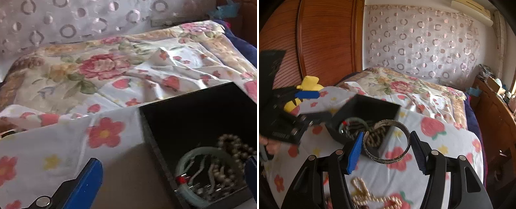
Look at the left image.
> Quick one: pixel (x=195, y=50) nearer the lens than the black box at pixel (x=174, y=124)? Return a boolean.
false
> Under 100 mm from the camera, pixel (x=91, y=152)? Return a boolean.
false
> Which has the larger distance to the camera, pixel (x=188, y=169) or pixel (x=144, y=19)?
pixel (x=144, y=19)
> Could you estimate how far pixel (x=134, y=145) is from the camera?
256 mm
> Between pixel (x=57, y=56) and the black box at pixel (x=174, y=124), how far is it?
1057 mm
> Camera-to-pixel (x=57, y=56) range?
1126 mm
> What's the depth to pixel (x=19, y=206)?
206 mm
